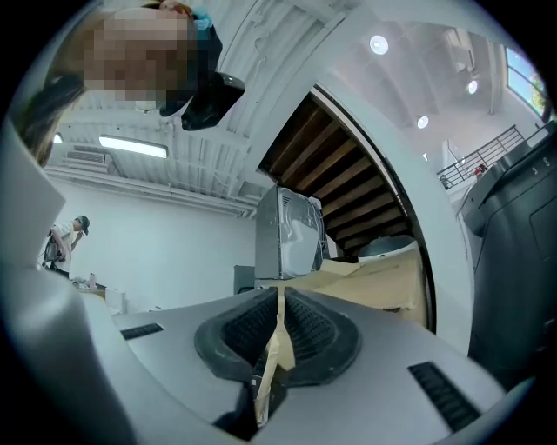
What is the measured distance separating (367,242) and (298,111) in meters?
2.216

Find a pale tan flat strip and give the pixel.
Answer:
[279,348]

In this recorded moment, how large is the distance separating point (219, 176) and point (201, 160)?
0.435m

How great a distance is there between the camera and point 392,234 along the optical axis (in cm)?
166.8

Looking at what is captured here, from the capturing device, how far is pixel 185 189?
240.3 cm

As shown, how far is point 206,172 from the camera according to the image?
7.007 ft

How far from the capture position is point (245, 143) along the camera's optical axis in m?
1.595

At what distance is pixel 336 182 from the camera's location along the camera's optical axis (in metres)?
1.659

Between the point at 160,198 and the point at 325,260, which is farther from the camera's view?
the point at 160,198

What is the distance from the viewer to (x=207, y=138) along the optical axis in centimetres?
138.9

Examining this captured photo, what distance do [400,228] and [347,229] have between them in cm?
86.3

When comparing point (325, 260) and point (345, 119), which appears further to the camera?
point (345, 119)

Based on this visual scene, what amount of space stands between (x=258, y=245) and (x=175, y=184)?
2432mm

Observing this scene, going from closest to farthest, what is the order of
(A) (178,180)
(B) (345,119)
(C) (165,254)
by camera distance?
(B) (345,119) → (C) (165,254) → (A) (178,180)

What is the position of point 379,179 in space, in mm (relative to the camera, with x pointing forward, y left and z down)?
(1335, -1214, -541)

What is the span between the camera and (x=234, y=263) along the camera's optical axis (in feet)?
8.282

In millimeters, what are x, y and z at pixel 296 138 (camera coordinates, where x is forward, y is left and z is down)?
(1459, -200, -1058)

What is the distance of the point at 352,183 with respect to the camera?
1597mm
